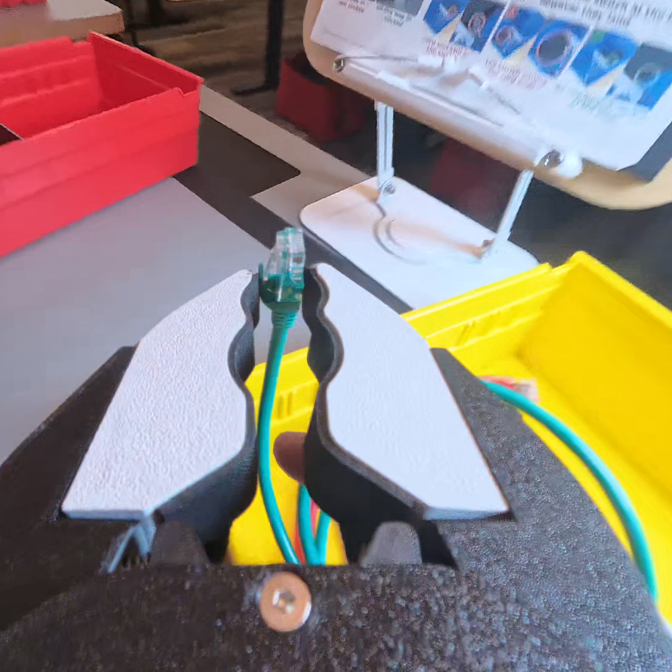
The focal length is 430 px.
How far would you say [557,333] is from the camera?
0.355 m

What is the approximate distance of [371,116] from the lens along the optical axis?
220.6 cm

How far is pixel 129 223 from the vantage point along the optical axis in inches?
16.52

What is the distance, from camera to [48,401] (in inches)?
11.37

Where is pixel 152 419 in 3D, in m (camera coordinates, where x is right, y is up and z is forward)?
(-0.034, -0.015, 0.075)

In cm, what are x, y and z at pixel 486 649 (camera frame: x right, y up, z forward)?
(1.5, -3.3, 5.1)

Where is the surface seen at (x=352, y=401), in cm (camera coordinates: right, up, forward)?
(0.2, -1.2, 8.3)

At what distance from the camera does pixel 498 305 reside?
307 mm

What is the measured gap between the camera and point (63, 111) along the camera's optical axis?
1.627ft

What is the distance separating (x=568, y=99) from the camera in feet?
0.932

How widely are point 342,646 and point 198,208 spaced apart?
1.543 ft

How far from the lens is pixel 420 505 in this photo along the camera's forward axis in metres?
0.068

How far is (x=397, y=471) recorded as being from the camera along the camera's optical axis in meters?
0.072
